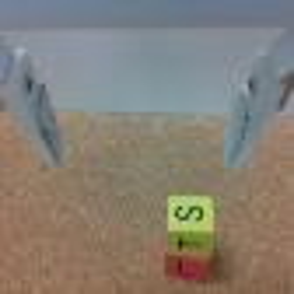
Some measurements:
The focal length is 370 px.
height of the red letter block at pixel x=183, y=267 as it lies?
Approximately 3.3cm
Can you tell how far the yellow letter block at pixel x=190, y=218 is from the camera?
Approximately 27.9cm
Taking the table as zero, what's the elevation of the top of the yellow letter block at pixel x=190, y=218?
Approximately 6.8cm
